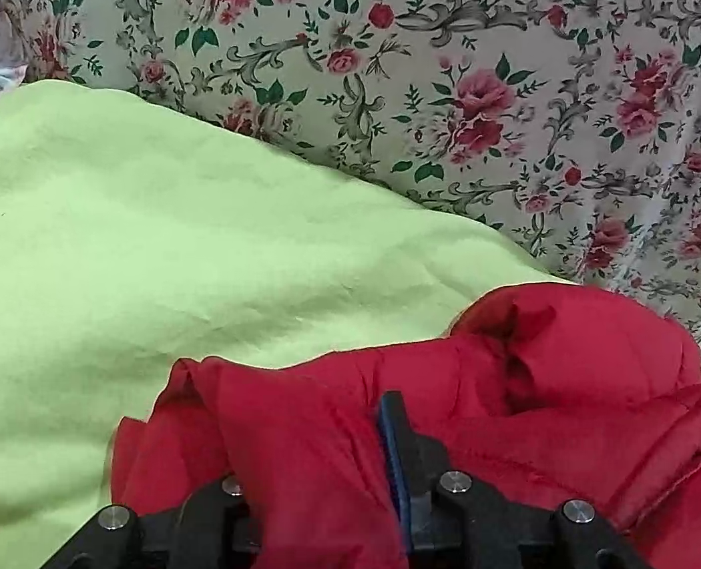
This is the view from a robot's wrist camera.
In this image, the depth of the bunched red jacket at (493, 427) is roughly 13.5 centimetres.
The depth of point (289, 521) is 7.1 centimetres.
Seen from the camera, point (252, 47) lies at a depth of 18.1 centimetres.
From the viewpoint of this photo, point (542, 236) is 25.9 centimetres away.
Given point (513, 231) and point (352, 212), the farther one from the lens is point (513, 231).
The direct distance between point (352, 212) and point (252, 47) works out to 10.2 centimetres.
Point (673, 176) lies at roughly 20.4 centimetres from the camera.
